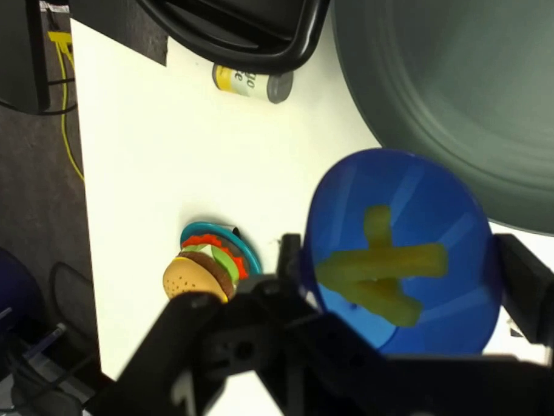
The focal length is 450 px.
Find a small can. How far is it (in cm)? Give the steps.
Location: (269, 87)
Endpoints: (213, 80), (291, 88)
Apparent span = sqrt((291 - 213)**2 + (88 - 80)**2) = 78 px
True span ~ 5.6 cm
Depth = focal length * true span / apparent span = 450 * 5.6 / 78 = 32.3 cm
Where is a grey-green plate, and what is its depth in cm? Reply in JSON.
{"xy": [522, 76], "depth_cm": 25.1}
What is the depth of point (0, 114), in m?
2.24
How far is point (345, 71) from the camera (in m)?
0.27
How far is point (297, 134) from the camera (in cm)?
34.3
